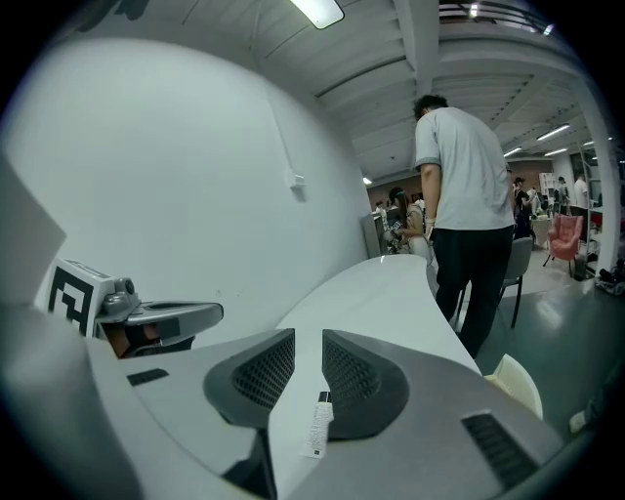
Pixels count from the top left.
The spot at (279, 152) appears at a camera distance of 0.743 metres.
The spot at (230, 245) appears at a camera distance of 0.504 metres.
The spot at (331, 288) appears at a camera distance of 0.850 metres.
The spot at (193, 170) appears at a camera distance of 0.400 metres.
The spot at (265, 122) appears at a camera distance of 0.671 metres.
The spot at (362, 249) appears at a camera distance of 1.657 metres.
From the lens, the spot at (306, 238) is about 0.852 metres away.
